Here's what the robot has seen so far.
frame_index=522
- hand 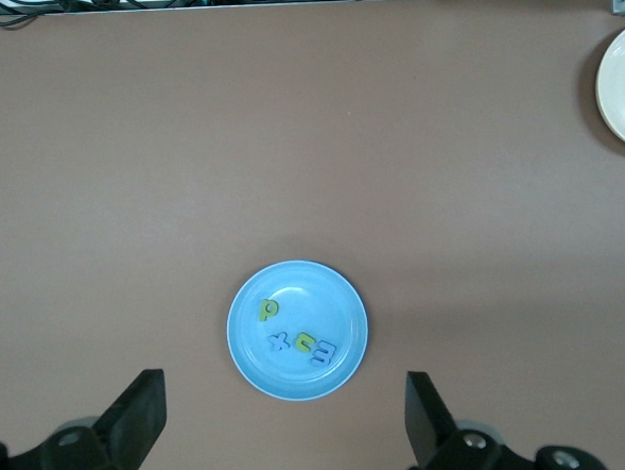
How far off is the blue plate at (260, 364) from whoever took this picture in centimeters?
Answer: 59.4 cm
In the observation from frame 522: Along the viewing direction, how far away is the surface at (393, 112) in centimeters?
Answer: 61.1 cm
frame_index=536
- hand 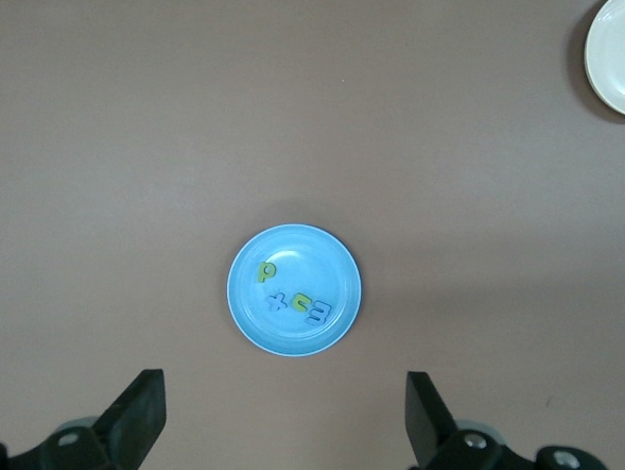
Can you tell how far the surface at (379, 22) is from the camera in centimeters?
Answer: 62.1 cm
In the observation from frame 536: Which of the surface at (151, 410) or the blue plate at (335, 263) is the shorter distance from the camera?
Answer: the surface at (151, 410)
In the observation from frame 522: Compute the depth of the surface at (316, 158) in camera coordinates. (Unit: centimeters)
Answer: 60.9 cm
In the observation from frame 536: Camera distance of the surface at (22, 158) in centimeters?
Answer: 62.1 cm
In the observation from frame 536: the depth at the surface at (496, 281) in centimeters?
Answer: 64.1 cm
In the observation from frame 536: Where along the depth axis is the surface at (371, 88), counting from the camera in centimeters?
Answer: 62.5 cm
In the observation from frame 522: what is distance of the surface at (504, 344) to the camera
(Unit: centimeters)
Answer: 60.8 cm
